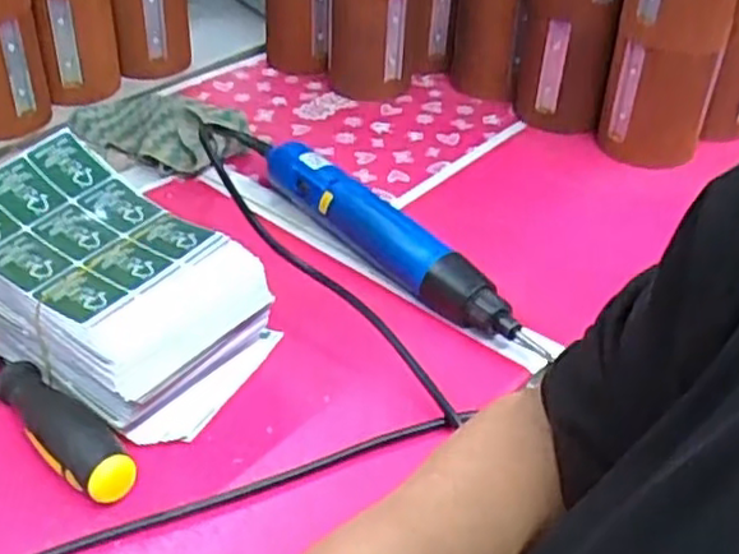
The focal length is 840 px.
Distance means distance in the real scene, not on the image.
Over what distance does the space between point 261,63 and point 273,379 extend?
16.77 inches

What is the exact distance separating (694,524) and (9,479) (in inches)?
14.23

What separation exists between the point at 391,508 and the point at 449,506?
0.022 meters

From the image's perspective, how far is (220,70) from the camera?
0.809m

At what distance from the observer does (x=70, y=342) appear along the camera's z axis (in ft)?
1.399

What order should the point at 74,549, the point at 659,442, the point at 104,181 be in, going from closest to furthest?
the point at 659,442, the point at 74,549, the point at 104,181

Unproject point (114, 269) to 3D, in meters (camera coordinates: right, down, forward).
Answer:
(-0.140, -0.004, 0.456)

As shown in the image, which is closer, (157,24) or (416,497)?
(416,497)

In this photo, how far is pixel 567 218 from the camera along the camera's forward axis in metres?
0.637

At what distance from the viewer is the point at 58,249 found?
0.471 meters

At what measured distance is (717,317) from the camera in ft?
0.728

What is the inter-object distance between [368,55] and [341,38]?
0.029m

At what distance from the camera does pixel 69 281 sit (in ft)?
1.466

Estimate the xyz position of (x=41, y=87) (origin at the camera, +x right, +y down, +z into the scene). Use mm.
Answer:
(-278, -161, 701)

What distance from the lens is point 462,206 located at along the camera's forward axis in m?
0.641

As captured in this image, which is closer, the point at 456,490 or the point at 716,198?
the point at 716,198

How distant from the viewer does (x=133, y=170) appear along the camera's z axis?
0.657m

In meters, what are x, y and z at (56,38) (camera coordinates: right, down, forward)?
(-0.264, -0.201, 0.698)

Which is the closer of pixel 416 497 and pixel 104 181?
pixel 416 497

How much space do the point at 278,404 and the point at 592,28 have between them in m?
0.448

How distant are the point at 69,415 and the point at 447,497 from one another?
0.237m

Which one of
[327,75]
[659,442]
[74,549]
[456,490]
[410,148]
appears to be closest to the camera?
[659,442]

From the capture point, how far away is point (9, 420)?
457mm
